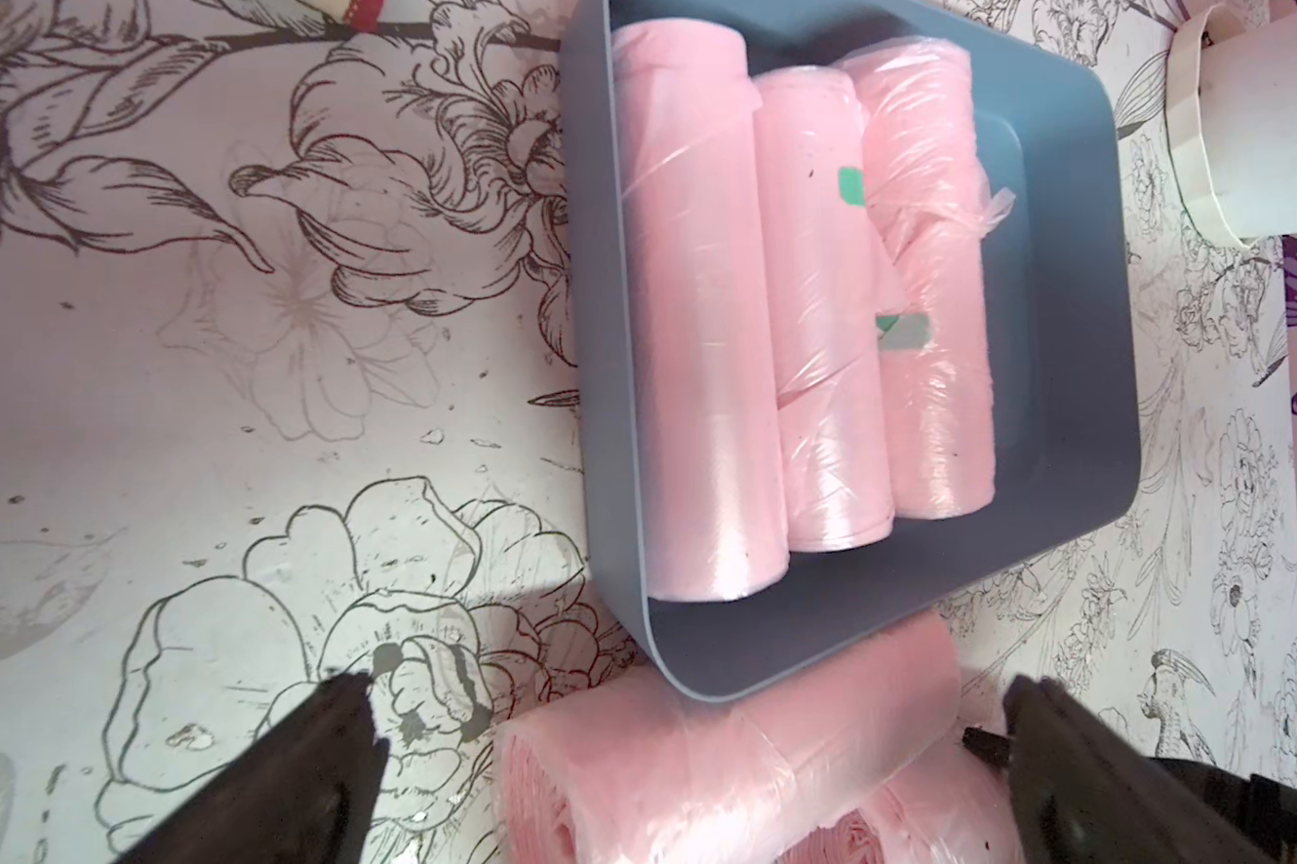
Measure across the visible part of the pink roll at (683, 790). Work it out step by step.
Physical size ~ 13.4 cm
Opposite edges: (506, 862), (959, 680)
Apparent size = sqrt((959 - 506)**2 + (862 - 680)**2) = 488 px
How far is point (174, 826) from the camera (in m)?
0.07
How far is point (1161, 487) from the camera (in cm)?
41.1
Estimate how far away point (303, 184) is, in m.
0.15
